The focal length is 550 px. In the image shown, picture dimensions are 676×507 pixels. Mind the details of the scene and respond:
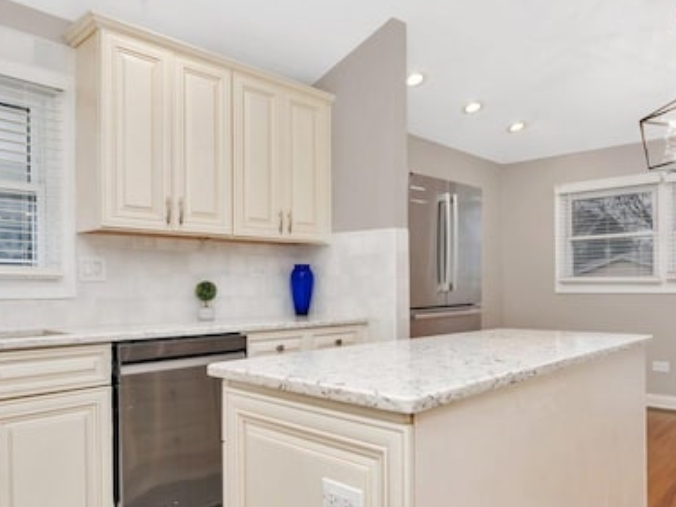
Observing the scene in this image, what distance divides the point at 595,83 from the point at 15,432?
4.16m

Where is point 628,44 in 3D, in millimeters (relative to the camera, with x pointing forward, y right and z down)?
(3536, 1866, -1328)

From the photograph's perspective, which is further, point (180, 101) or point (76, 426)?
point (180, 101)

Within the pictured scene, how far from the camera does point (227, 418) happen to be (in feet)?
4.79

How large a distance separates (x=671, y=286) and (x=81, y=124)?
454cm

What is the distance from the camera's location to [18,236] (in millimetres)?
2734

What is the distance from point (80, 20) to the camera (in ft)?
8.98

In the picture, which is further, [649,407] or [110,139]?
[649,407]

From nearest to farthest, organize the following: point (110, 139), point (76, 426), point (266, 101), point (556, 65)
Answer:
point (76, 426)
point (110, 139)
point (266, 101)
point (556, 65)

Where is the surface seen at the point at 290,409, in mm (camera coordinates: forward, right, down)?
(1262, -107, 363)

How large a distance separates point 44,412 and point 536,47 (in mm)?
3475

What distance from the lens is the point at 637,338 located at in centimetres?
198

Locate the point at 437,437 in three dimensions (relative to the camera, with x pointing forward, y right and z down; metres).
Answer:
(1.06, 0.20, 0.37)

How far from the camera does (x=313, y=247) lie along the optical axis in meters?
3.71

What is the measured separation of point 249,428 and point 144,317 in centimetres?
184

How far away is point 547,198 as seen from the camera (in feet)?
17.6

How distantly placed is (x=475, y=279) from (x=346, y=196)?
1.44 metres

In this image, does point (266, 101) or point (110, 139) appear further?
point (266, 101)

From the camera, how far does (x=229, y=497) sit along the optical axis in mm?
1430

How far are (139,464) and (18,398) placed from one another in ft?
1.82

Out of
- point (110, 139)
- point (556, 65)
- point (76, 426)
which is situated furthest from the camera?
point (556, 65)

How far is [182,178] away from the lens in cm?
290

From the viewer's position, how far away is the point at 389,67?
331 centimetres
